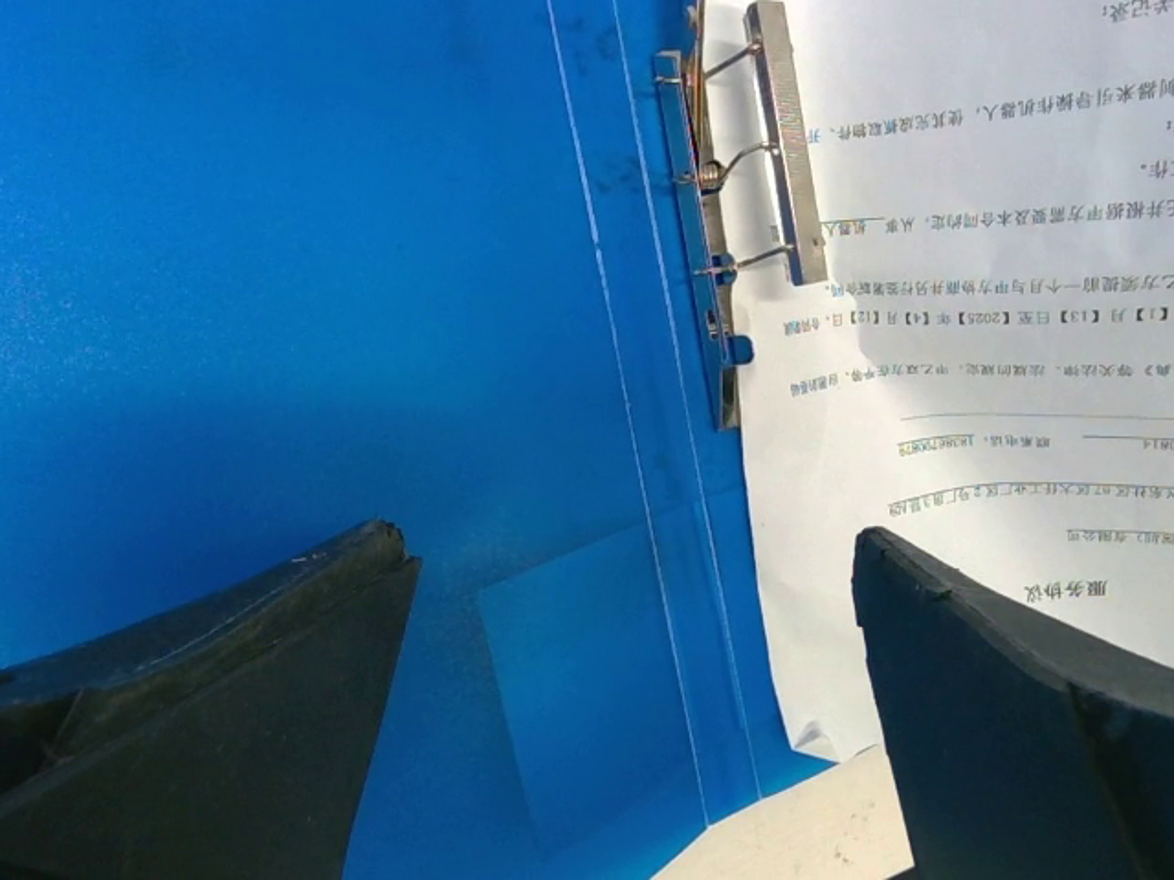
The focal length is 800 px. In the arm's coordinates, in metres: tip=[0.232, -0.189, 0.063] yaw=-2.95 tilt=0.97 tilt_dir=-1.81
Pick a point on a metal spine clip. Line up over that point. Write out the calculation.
Metal spine clip: at (683, 77)
Where the gripper would land: (524, 512)
Error right in the image ~ 0.041 m
Error up in the image ~ 0.111 m
Image right, in the arm's axes = (cos(yaw), sin(yaw)) = (cos(-2.95), sin(-2.95)) = (-0.982, -0.190)
Image up, in the arm's axes = (-sin(yaw), cos(yaw)) = (0.190, -0.982)
Move = error right * image right + error up * image up = 0.041 * (-0.982, -0.190) + 0.111 * (0.190, -0.982) = (-0.019, -0.117) m
New position = tip + move = (0.232, -0.189) + (-0.019, -0.117) = (0.213, -0.306) m
Distance to move = sqrt((-0.019)**2 + (-0.117)**2) = 0.119 m
Already lined up (within 0.02 m)? 0.119 >= 0.02, so no
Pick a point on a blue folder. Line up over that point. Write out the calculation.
Blue folder: at (288, 307)
Where the gripper would land: (524, 512)
Error right in the image ~ -0.052 m
Error up in the image ~ 0.046 m
Image right, in the arm's axes = (cos(yaw), sin(yaw)) = (cos(-2.95), sin(-2.95)) = (-0.982, -0.190)
Image up, in the arm's axes = (-sin(yaw), cos(yaw)) = (0.190, -0.982)
Move = error right * image right + error up * image up = -0.052 * (-0.982, -0.190) + 0.046 * (0.190, -0.982) = (0.060, -0.035) m
New position = tip + move = (0.232, -0.189) + (0.060, -0.035) = (0.292, -0.224) m
Distance to move = sqrt(0.060**2 + (-0.035)**2) = 0.069 m
Already lined up (within 0.02 m)? 0.069 >= 0.02, so no
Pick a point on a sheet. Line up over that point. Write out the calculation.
Sheet: at (1130, 422)
Where the gripper would land: (524, 512)
Error right in the image ~ 0.150 m
Error up in the image ~ 0.023 m
Image right, in the arm's axes = (cos(yaw), sin(yaw)) = (cos(-2.95), sin(-2.95)) = (-0.982, -0.190)
Image up, in the arm's axes = (-sin(yaw), cos(yaw)) = (0.190, -0.982)
Move = error right * image right + error up * image up = 0.150 * (-0.982, -0.190) + 0.023 * (0.190, -0.982) = (-0.143, -0.051) m
New position = tip + move = (0.232, -0.189) + (-0.143, -0.051) = (0.089, -0.240) m
Distance to move = sqrt((-0.143)**2 + (-0.051)**2) = 0.152 m
Already lined up (within 0.02 m)? 0.152 >= 0.02, so no
